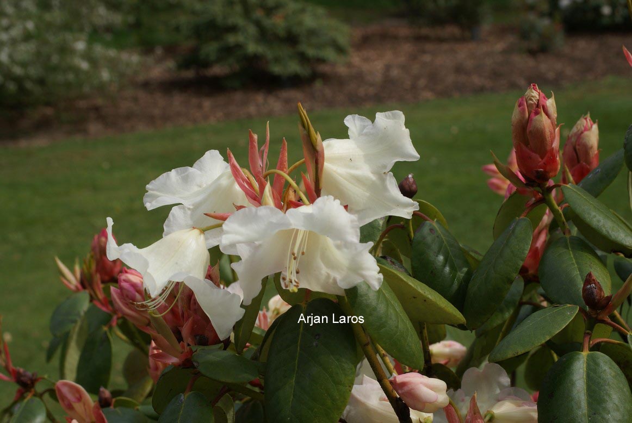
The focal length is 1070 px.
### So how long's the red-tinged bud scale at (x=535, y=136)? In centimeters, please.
Approx. 6.1 centimeters.

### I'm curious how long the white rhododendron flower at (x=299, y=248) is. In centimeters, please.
Approx. 8.1 centimeters.

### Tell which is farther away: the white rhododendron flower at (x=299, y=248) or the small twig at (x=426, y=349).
The small twig.

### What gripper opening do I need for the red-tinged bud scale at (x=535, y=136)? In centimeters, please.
Approx. 2.8 centimeters.

